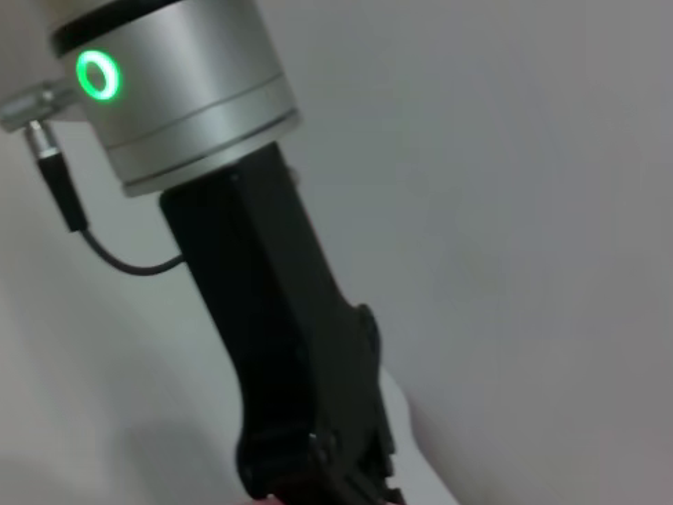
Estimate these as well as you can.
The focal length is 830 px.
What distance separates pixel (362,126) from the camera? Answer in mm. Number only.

599

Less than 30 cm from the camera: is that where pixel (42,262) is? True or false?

false

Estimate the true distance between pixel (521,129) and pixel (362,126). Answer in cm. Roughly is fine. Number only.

13

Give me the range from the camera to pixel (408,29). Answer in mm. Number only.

559

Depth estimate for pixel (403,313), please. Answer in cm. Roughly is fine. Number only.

59

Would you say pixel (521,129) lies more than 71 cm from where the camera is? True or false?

false

